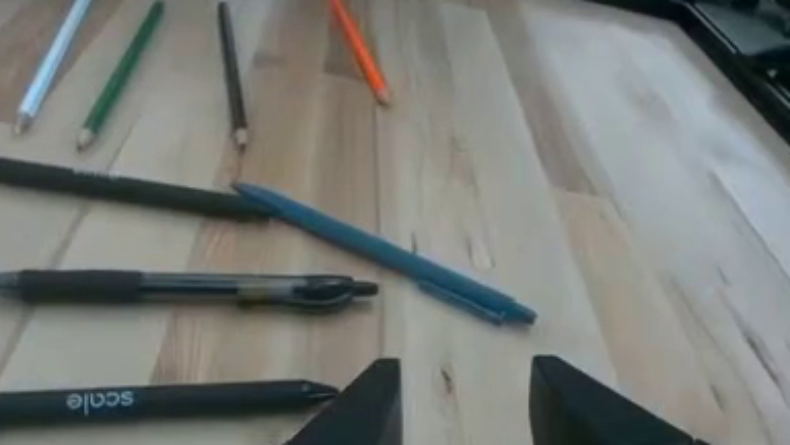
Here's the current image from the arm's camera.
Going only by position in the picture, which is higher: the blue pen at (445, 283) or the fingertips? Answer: The blue pen at (445, 283)
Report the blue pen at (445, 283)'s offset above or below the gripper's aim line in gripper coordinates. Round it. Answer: Down 2 inches
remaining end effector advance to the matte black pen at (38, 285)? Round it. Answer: 4 inches
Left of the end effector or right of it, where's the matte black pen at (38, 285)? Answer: Left
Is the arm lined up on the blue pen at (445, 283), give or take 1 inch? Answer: No
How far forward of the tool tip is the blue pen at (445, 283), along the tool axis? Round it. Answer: 6 inches
